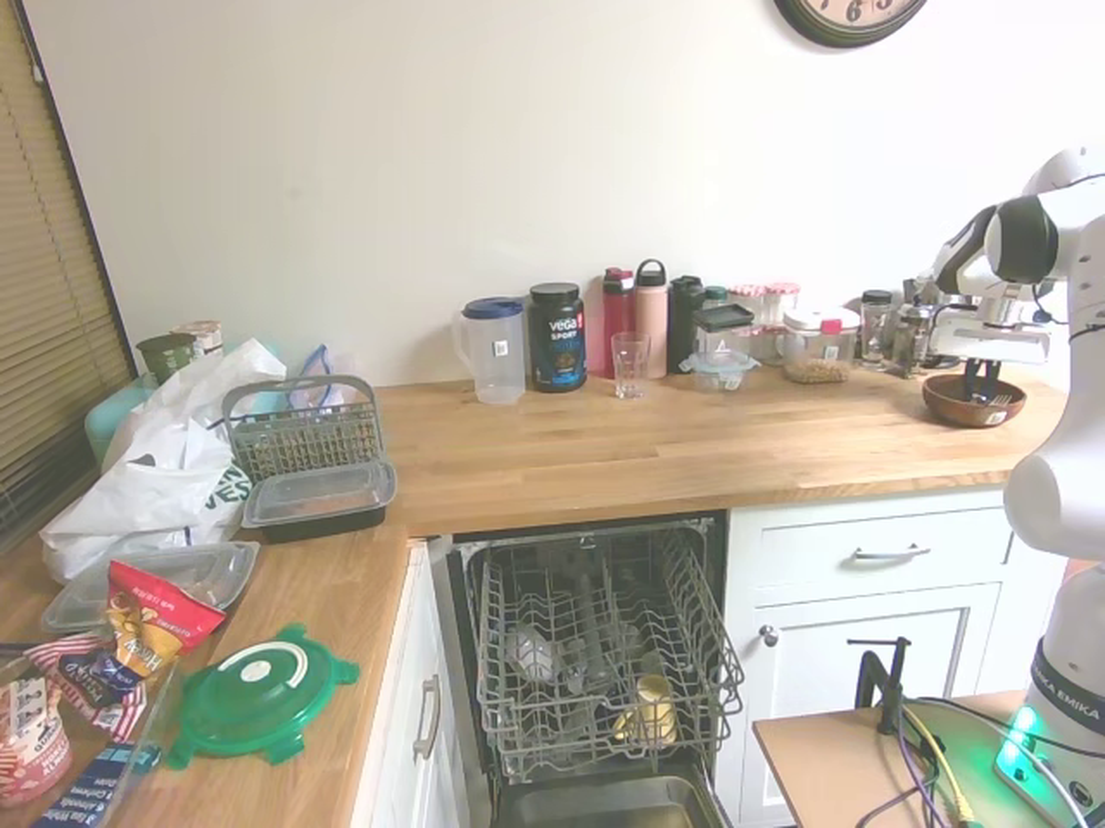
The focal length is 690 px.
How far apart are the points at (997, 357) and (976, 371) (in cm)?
4.1
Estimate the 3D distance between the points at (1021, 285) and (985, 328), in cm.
15.5
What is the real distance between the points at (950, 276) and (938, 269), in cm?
3.0
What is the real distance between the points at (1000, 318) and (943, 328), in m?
0.090
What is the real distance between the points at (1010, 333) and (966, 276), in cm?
20.3
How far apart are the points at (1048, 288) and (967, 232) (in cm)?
18.7
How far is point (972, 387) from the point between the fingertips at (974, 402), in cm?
3.8
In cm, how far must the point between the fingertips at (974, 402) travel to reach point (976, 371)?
6.7
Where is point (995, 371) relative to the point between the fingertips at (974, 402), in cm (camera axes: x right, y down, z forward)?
1.4, -5.7, -4.0
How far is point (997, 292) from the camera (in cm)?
114.2
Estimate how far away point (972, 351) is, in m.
1.276
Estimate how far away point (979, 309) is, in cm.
124.5
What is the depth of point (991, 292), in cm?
114.5
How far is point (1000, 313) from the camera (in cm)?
121.9
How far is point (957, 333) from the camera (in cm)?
127.5
